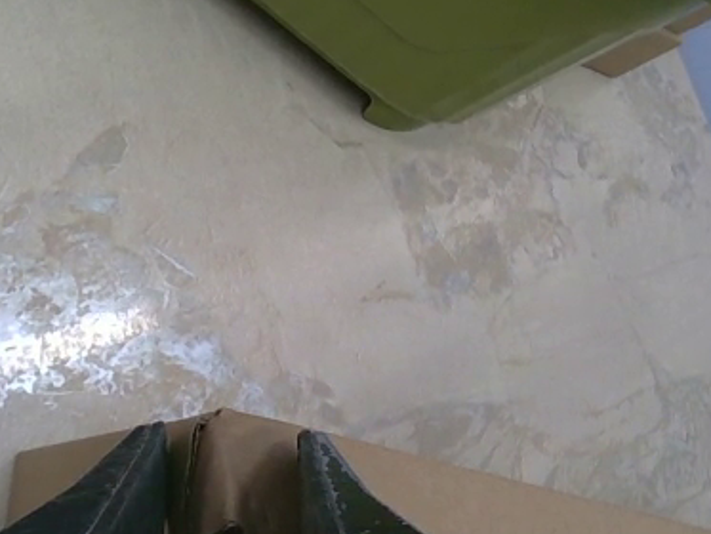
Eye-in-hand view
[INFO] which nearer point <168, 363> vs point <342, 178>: Point <168, 363>.
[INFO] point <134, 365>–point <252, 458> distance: 14.6 centimeters.
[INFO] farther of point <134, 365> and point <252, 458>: Point <134, 365>.
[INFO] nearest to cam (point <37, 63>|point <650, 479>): Point <37, 63>.
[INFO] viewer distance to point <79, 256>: 27.0 centimeters.
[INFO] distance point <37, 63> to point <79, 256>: 7.9 centimeters.
